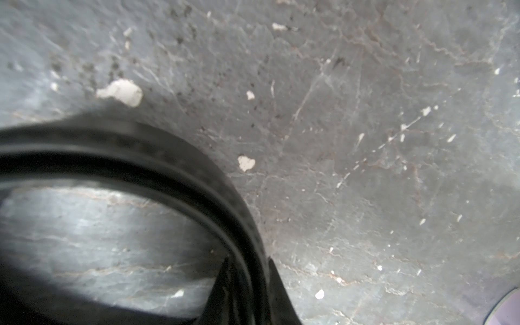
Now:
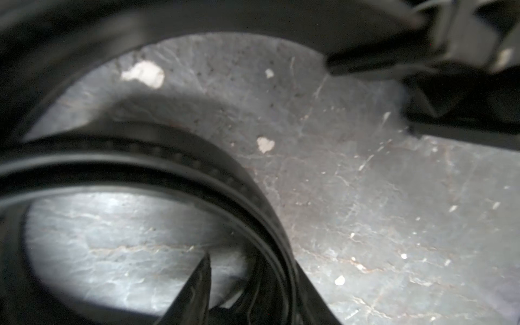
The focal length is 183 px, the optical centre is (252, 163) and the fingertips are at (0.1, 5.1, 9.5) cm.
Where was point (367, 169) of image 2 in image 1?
[344, 187]
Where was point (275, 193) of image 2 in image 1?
[256, 210]
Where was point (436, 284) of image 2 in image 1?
[409, 293]
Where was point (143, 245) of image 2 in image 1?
[115, 267]
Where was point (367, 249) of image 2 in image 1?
[346, 262]
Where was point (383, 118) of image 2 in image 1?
[358, 139]
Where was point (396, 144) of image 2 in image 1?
[370, 163]
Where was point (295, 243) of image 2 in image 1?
[276, 259]
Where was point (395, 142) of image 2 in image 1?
[370, 161]
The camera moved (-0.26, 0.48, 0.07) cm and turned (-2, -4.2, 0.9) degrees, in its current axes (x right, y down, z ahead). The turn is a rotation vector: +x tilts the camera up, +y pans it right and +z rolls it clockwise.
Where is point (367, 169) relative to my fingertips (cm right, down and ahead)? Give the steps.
In image 1: (344, 187)
Lens distortion: small, but non-square pixels can throw off triangulation
Estimated depth: about 10.0 cm
Right of the camera = (x - centre x) * depth / focal length = (367 - 252) * 10.0 / 183 = 6.3 cm
Down from the camera = (y - centre y) * depth / focal length = (169 - 163) * 10.0 / 183 = 0.3 cm
Offset = (right, down, depth) - fingertips = (6.3, 0.3, 10.0) - (0.1, 5.1, 9.5) = (6.2, -4.8, 0.5) cm
Would closing now pinch that exact spot? no
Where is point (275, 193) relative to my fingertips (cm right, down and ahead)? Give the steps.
In image 1: (256, 210)
Lens distortion: small
With the camera's turn undone = (256, 210) rotated by (2, 4.2, -0.9) degrees = (270, 203)
Disparity in y = 203 - 193 = 10 px
Pixels from centre = 203 - 163 = 40 px
Depth = (focal length * move down - pixels from centre * move ahead) / disparity = (183 * 0.48 - 40 * 0.07) / 10 = (87.84 - 2.8) / 10 = 85.04 / 10 = 8.5 cm
Right of the camera = (x - centre x) * depth / focal length = (275 - 252) * 8.5 / 183 = 1.1 cm
Down from the camera = (y - centre y) * depth / focal length = (193 - 163) * 8.5 / 183 = 1.4 cm
Offset = (right, down, depth) - fingertips = (1.1, 1.4, 8.5) - (0.1, 5.1, 9.5) = (1.0, -3.7, -1.0) cm
Would closing now pinch that exact spot? no
